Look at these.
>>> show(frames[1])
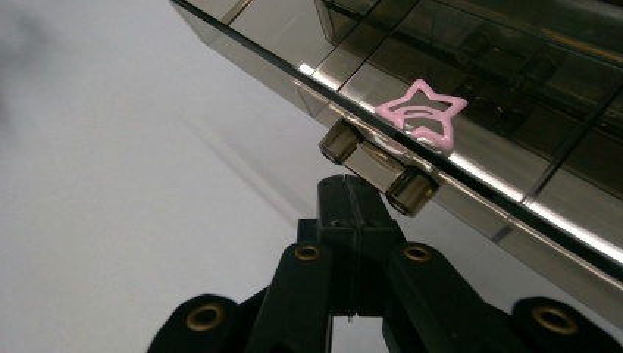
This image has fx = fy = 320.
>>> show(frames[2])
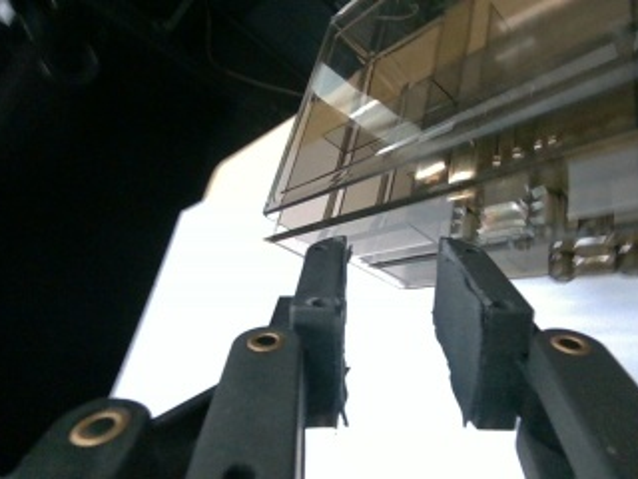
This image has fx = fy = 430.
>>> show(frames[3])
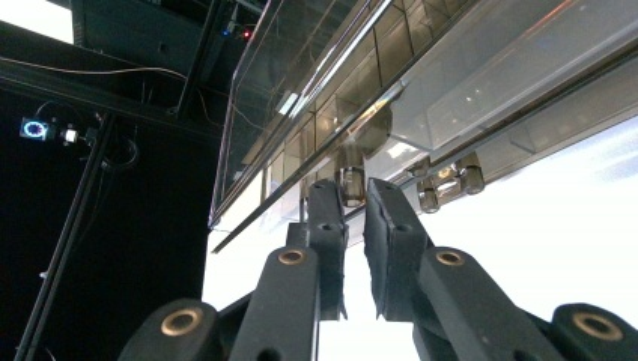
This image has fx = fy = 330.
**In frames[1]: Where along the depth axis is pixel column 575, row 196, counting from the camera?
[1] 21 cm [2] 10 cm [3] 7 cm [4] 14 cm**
4

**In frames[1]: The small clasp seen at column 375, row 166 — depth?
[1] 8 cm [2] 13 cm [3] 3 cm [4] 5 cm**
1

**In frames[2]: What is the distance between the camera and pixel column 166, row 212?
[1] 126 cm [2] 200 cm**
1

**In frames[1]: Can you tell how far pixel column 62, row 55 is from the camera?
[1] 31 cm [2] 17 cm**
1

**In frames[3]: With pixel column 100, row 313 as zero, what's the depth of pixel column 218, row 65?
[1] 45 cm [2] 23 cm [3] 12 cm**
2

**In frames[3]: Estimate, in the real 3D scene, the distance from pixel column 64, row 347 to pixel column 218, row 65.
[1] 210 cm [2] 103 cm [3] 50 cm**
2

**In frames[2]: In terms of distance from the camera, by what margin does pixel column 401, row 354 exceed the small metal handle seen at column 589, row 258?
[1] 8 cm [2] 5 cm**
1

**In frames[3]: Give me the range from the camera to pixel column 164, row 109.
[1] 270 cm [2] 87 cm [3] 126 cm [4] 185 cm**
3

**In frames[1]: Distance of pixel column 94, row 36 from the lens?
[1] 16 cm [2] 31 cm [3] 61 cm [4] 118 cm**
2

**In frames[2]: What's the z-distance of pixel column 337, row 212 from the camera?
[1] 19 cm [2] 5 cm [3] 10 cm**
1

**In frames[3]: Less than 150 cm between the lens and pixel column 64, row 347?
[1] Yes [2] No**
1

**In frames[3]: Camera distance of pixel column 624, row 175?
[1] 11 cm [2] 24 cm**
1

